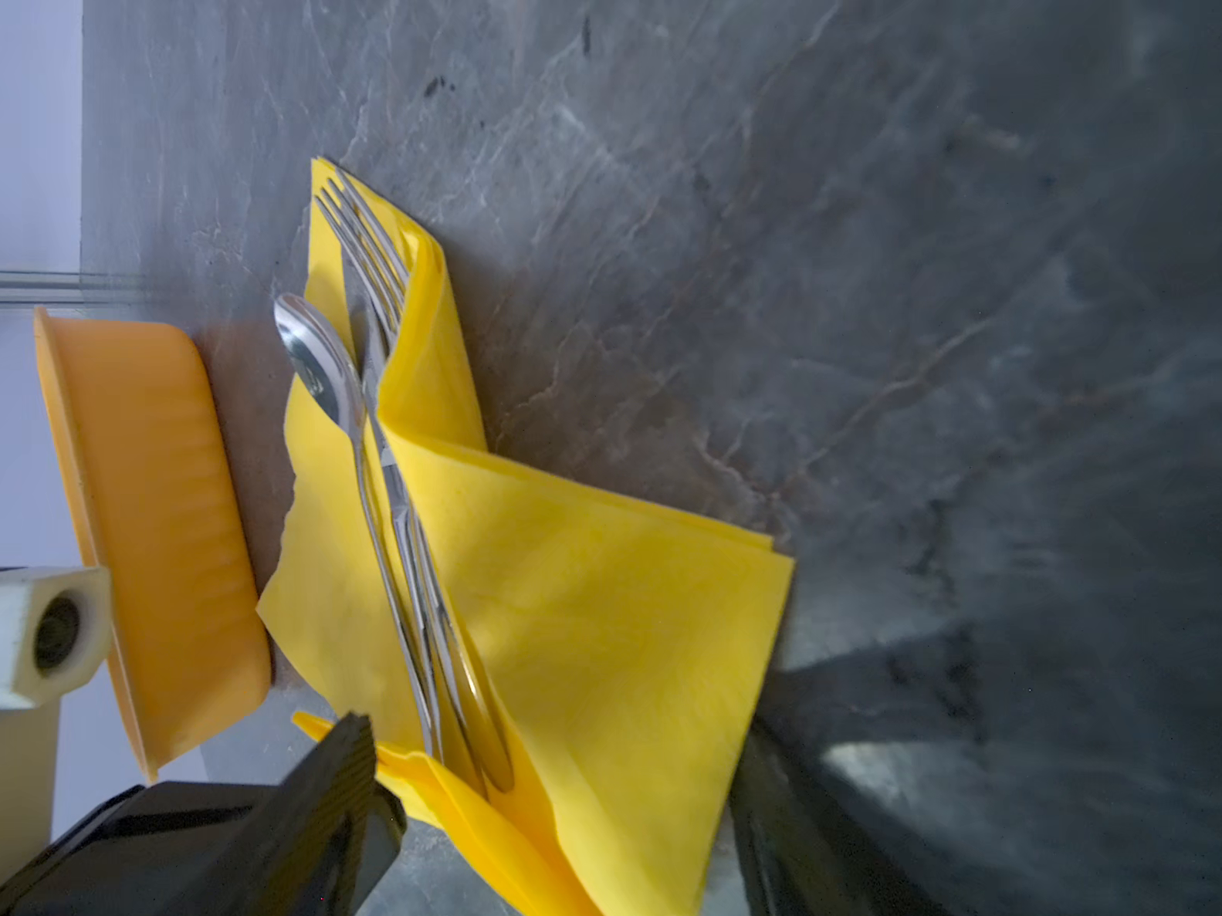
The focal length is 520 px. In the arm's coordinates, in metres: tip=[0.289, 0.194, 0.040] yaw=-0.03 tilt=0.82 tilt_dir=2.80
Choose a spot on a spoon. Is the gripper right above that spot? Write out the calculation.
Spoon: at (313, 360)
Spot straight below the gripper: (582, 709)
Gap right in the image ≈ -0.112 m
Gap up in the image ≈ 0.057 m
Image right, in the arm's axes = (cos(yaw), sin(yaw)) = (cos(-0.03), sin(-0.03)) = (1.000, -0.030)
Image up, in the arm's axes = (-sin(yaw), cos(yaw)) = (0.030, 1.000)
Move = gap right * image right + gap up * image up = -0.112 * (1.000, -0.030) + 0.057 * (0.030, 1.000) = (-0.110, 0.060) m
Target = tip + move = (0.289, 0.194) + (-0.110, 0.060) = (0.179, 0.254) m
Length of the move = sqrt((-0.110)^2 + 0.060^2) = 0.125 m
Lined up (within 0.02 m)? 0.125 >= 0.02, so no
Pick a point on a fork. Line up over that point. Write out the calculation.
Fork: at (369, 241)
Spot straight below the gripper: (582, 709)
Gap right in the image ≈ -0.092 m
Gap up in the image ≈ 0.089 m
Image right, in the arm's axes = (cos(yaw), sin(yaw)) = (cos(-0.03), sin(-0.03)) = (1.000, -0.030)
Image up, in the arm's axes = (-sin(yaw), cos(yaw)) = (0.030, 1.000)
Move = gap right * image right + gap up * image up = -0.092 * (1.000, -0.030) + 0.089 * (0.030, 1.000) = (-0.089, 0.092) m
Target = tip + move = (0.289, 0.194) + (-0.089, 0.092) = (0.200, 0.286) m
Length of the move = sqrt((-0.089)^2 + 0.092^2) = 0.128 m
Lined up already (within 0.02 m)? 0.128 >= 0.02, so no
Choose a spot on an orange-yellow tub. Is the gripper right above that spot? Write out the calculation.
Orange-yellow tub: at (160, 498)
Spot straight below the gripper: (582, 709)
Gap right in the image ≈ -0.260 m
Gap up in the image ≈ -0.017 m (as if seen from straight overhead; perspective puts the point's pixel above the landing spot)
Image right, in the arm's axes = (cos(yaw), sin(yaw)) = (cos(-0.03), sin(-0.03)) = (1.000, -0.030)
Image up, in the arm's axes = (-sin(yaw), cos(yaw)) = (0.030, 1.000)
Move = gap right * image right + gap up * image up = -0.260 * (1.000, -0.030) + (-0.017) * (0.030, 1.000) = (-0.261, -0.009) m
Target = tip + move = (0.289, 0.194) + (-0.261, -0.009) = (0.028, 0.185) m
Length of the move = sqrt((-0.261)^2 + (-0.009)^2) = 0.261 m
Lined up (within 0.02 m)? 0.261 >= 0.02, so no
